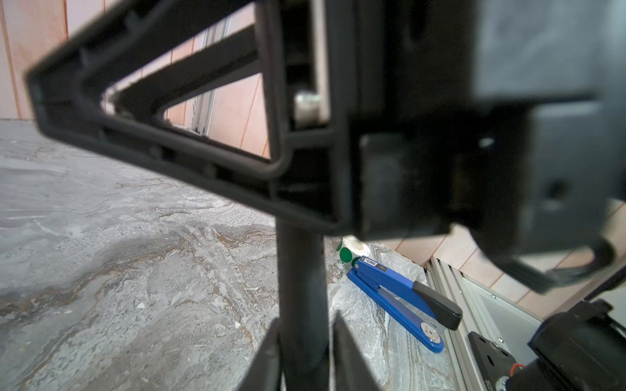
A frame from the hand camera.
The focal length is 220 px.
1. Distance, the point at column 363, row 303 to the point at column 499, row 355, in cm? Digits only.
23
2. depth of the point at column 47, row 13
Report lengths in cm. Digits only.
35
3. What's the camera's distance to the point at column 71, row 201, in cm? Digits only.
25
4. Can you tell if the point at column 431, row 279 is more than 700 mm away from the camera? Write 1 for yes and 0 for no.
0
